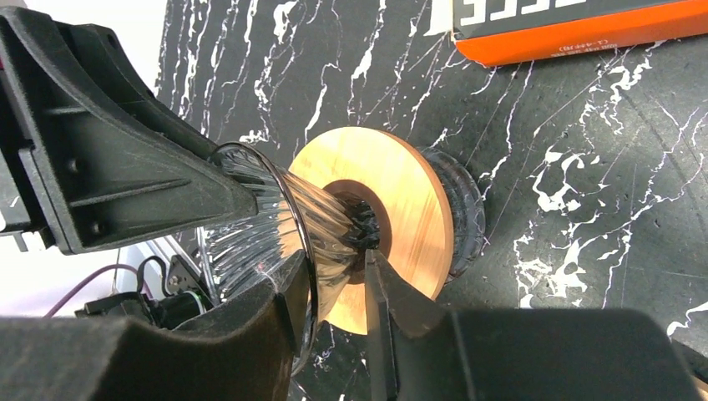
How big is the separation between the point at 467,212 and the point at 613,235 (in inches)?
3.41

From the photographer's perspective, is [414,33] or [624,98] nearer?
[624,98]

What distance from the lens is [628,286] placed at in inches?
8.56

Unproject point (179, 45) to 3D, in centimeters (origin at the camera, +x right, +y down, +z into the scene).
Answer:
(-24.8, -22.5, 51.0)

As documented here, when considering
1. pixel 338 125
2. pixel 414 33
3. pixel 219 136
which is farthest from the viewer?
pixel 219 136

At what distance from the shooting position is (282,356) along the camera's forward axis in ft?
0.33

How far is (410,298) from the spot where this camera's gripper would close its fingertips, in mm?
68

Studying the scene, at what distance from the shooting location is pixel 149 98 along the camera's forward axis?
192 millimetres

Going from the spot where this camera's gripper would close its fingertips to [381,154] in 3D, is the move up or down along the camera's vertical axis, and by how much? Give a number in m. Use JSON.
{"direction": "up", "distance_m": 0.043}

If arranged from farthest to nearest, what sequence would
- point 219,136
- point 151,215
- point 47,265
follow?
point 47,265
point 219,136
point 151,215

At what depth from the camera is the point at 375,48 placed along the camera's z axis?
0.31 meters

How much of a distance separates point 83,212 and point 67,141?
3.2 centimetres

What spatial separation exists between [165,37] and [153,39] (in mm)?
37

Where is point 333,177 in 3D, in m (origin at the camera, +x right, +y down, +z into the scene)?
(-0.012, -0.016, 0.213)

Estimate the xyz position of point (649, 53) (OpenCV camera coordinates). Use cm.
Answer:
(16.6, -8.5, 20.2)

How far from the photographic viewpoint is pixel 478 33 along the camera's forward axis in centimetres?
20.8

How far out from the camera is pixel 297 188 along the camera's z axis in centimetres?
18.2

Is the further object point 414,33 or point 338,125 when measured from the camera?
point 338,125

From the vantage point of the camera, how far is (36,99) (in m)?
0.14

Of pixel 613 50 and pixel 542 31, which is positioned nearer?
pixel 542 31

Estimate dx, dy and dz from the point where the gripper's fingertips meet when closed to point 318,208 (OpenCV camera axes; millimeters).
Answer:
(-10, -16, 31)

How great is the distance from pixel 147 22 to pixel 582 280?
25.67 inches

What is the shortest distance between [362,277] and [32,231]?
155mm

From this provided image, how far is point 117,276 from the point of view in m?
0.72

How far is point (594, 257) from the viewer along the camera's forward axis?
0.23m

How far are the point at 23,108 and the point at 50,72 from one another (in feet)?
0.06

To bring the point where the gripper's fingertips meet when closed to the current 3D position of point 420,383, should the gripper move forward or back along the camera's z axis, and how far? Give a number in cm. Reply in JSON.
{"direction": "back", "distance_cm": 9.4}
